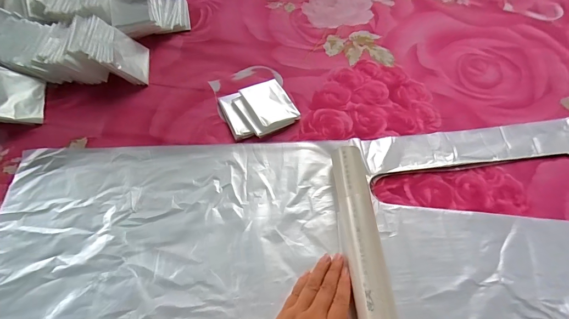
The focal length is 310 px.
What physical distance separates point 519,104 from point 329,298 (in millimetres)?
438

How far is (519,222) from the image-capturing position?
15.36 inches

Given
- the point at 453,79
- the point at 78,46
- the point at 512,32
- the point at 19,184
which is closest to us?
the point at 19,184

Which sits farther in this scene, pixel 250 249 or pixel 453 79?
pixel 453 79

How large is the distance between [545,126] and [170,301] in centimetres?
56.6

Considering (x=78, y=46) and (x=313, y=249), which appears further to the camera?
(x=78, y=46)

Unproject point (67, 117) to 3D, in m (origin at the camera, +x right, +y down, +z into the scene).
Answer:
(-0.319, -0.062, 0.462)

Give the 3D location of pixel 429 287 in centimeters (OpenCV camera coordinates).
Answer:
(16.3, 14.4, 35.3)

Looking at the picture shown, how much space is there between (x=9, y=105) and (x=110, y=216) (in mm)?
229

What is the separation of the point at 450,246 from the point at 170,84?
1.509 feet

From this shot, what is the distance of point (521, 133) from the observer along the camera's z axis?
18.26 inches

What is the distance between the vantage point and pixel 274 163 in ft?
1.410

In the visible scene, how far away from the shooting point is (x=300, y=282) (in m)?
0.346

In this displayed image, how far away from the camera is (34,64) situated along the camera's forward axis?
0.467m

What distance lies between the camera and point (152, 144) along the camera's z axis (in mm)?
441

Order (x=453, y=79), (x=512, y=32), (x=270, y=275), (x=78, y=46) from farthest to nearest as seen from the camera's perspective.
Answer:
1. (x=512, y=32)
2. (x=453, y=79)
3. (x=78, y=46)
4. (x=270, y=275)

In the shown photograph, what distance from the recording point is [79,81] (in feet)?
1.611

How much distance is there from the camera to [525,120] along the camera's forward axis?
47.8cm

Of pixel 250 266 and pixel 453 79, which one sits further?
pixel 453 79

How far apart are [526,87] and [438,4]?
239mm

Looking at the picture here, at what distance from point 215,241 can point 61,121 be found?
297mm

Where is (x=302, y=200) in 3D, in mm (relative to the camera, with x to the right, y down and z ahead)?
(24, 53, 404)

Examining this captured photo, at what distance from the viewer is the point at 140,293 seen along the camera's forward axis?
342mm
